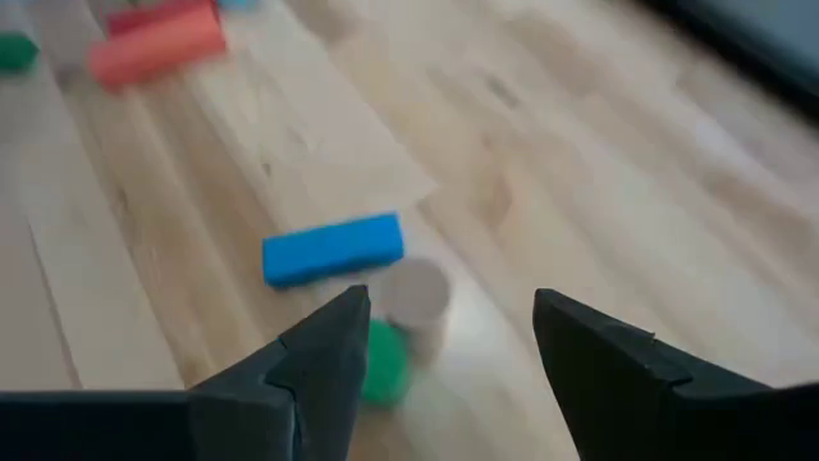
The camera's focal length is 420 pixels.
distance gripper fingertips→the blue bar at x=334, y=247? 131 millimeters
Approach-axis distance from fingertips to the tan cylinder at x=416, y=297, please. 53 millimeters
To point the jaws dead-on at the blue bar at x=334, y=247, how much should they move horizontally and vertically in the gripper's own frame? left by 55 millimeters, down by 32 millimeters
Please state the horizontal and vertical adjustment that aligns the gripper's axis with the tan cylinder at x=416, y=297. left by 10 millimeters, down by 28 millimeters
